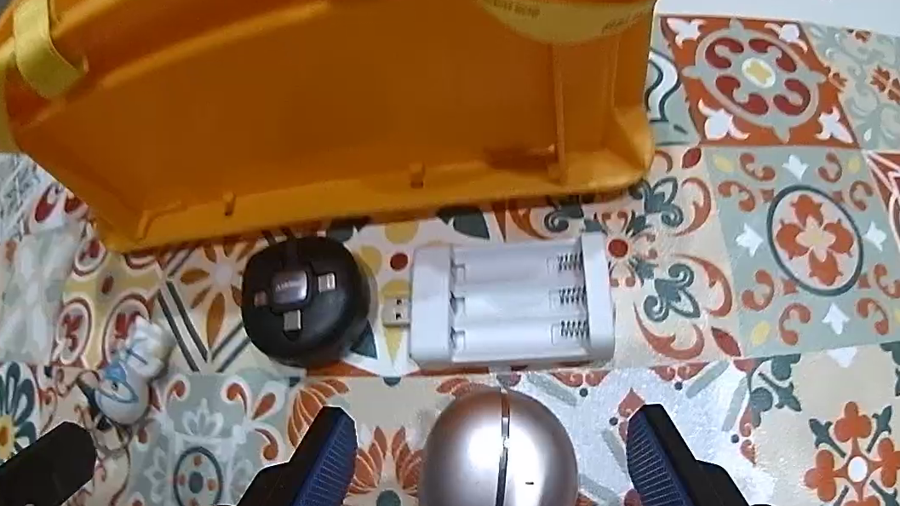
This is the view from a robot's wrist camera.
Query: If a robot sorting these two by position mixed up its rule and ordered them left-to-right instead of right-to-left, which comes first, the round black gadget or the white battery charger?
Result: The round black gadget.
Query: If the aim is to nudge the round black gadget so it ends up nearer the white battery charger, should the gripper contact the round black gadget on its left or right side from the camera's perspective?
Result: Left.
